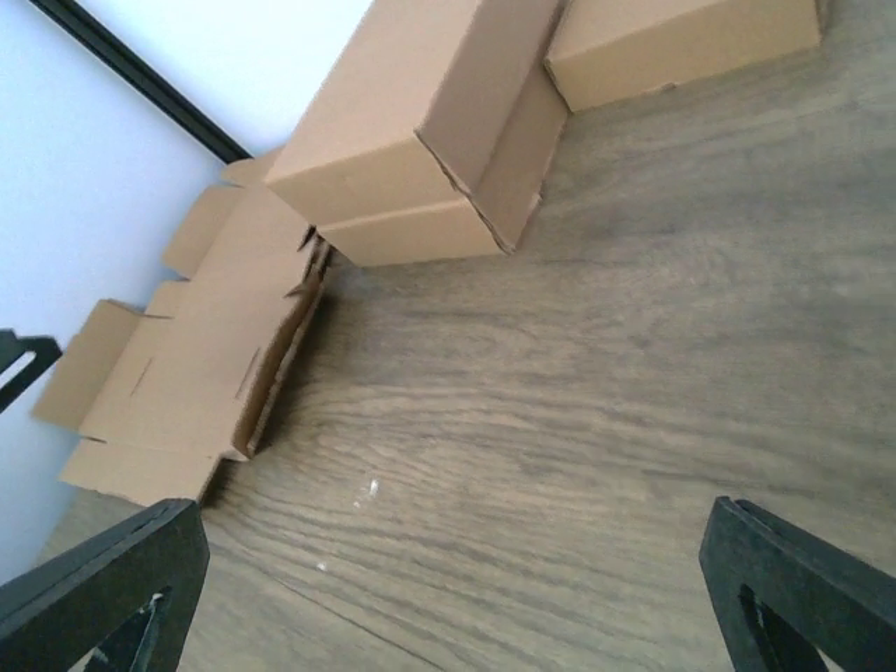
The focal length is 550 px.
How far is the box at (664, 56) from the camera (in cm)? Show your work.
Real size ~ 16.2 cm
Endpoints: (548, 56), (779, 56)
Apparent size = 779 - 548 = 231 px
Distance = focal length * real size / apparent size = 550 * 16.2 / 231 = 38.6 cm
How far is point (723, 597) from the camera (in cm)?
9.5
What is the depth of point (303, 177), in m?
0.431
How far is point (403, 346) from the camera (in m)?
0.443
